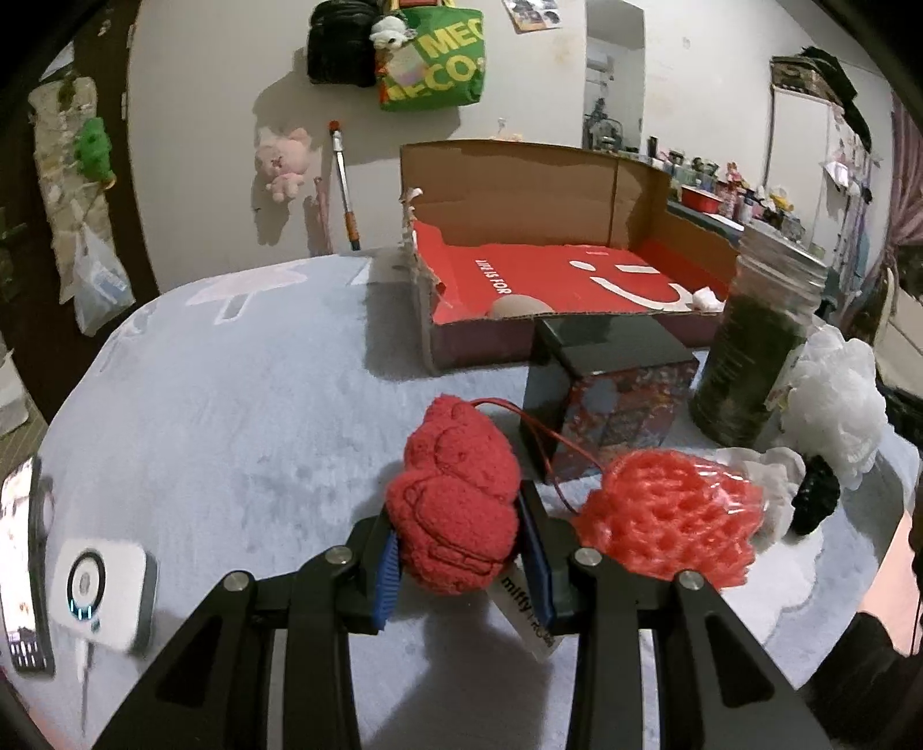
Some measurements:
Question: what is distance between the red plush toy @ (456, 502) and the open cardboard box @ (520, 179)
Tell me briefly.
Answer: roughly 41.7 cm

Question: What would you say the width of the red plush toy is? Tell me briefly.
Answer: The red plush toy: about 3.7 cm.

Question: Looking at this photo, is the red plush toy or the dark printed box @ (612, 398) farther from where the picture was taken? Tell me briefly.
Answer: The farther one is the dark printed box.

